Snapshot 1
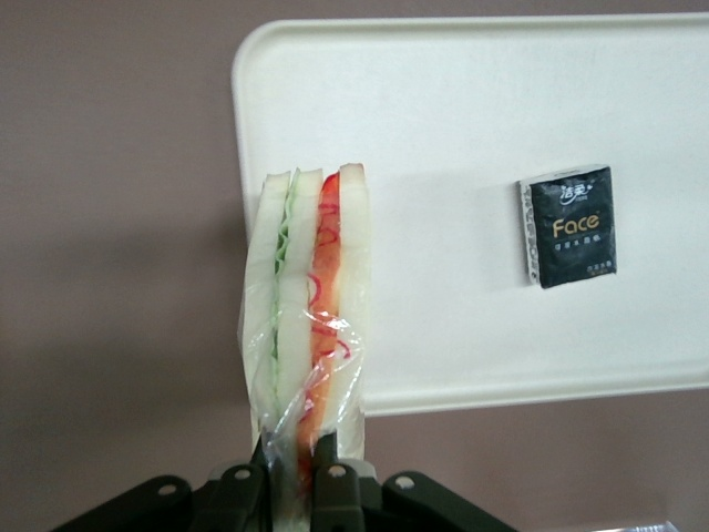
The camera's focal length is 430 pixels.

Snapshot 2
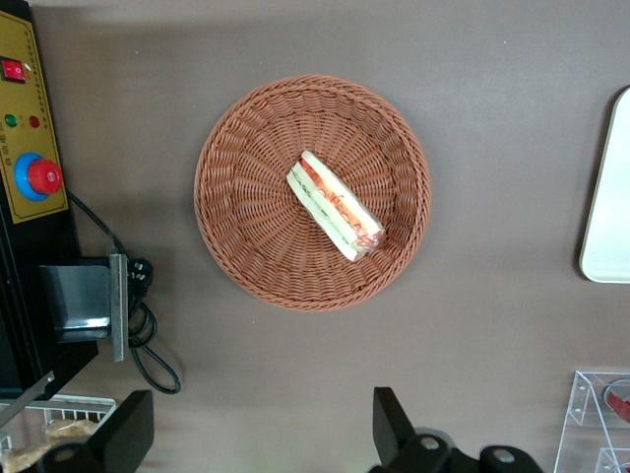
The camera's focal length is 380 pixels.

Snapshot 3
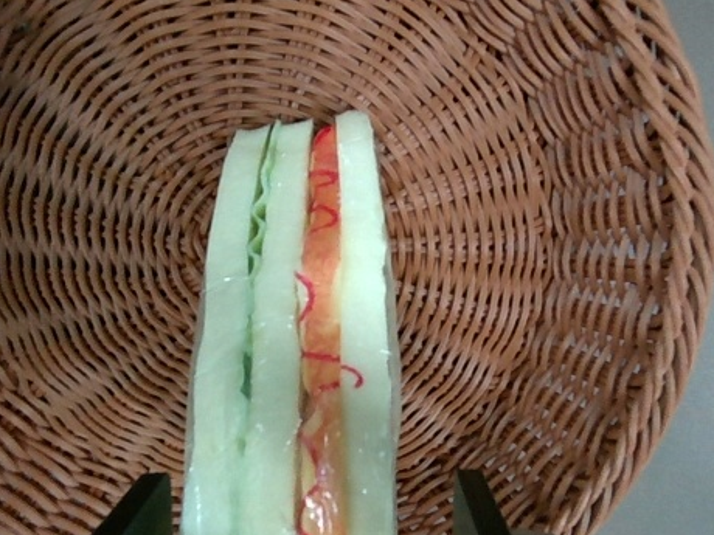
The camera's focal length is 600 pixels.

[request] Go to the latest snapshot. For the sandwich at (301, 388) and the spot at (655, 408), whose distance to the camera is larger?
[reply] the spot at (655, 408)
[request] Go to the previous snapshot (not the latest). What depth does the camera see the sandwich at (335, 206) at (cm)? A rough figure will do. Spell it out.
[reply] forty-three centimetres
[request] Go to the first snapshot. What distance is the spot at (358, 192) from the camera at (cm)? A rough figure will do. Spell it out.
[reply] seventeen centimetres
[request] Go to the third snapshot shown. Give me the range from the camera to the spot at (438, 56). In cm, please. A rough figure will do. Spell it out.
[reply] twenty-one centimetres
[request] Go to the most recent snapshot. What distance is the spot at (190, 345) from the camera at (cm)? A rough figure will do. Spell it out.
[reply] twenty-three centimetres
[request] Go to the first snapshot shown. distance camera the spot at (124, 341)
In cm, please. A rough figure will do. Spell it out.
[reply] thirty centimetres
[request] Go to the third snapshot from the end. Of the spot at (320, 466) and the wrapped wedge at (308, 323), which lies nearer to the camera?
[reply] the spot at (320, 466)
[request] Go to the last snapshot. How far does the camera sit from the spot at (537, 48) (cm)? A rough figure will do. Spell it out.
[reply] nineteen centimetres
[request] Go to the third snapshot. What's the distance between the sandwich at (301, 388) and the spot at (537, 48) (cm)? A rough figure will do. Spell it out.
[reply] thirteen centimetres
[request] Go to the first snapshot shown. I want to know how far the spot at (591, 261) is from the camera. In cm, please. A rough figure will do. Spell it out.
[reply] twenty-nine centimetres
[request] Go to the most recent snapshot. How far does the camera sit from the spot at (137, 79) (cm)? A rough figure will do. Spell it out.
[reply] twenty-one centimetres
